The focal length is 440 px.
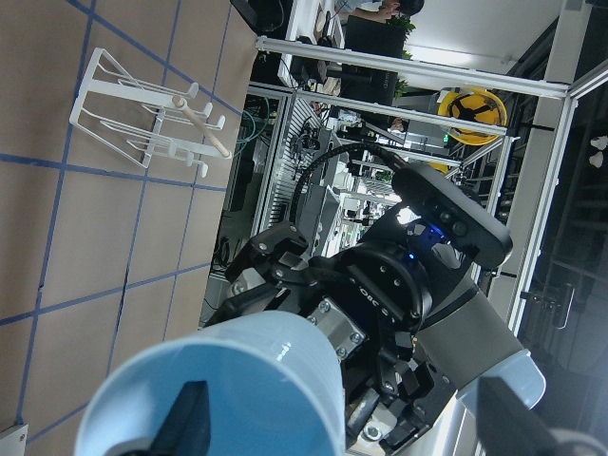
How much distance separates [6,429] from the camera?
701 millimetres

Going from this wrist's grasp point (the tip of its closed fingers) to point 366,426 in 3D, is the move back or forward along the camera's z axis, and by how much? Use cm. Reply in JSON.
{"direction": "forward", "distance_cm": 4.1}

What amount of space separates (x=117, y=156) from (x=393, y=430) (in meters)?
0.764

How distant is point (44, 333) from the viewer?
2.424ft

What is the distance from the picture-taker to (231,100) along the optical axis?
1268 mm

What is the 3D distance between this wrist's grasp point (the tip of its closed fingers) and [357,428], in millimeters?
35

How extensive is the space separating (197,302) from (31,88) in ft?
2.902

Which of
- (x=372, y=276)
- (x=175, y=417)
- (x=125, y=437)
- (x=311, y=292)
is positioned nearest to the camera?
(x=175, y=417)

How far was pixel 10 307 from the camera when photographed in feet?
2.150

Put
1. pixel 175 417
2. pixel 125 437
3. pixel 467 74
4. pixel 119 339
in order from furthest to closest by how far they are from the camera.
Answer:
pixel 467 74
pixel 119 339
pixel 125 437
pixel 175 417

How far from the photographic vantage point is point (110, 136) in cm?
78.7

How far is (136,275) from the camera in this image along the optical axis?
982 mm

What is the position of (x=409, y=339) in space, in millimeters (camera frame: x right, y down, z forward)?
(59, 62, 250)

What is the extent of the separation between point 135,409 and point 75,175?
0.671 metres

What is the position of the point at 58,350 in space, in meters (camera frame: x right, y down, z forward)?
(-0.442, 0.214, 0.784)

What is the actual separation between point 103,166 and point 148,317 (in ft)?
1.478

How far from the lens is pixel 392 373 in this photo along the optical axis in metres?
0.221

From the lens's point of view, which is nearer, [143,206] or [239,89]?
[143,206]

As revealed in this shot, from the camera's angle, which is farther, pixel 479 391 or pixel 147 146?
pixel 147 146

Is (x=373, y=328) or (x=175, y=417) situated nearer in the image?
(x=175, y=417)

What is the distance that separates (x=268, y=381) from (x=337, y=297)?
0.076 meters

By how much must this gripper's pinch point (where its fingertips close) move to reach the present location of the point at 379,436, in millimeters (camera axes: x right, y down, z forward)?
(21, 36, 39)

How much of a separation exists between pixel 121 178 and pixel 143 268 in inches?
9.73

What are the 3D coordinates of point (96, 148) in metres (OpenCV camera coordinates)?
(-0.362, -0.140, 0.758)

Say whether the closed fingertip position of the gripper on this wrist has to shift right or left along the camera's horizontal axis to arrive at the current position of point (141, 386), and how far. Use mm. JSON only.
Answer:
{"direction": "left", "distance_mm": 72}

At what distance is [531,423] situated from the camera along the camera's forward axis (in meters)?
0.111

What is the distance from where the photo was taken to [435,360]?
36.2 cm
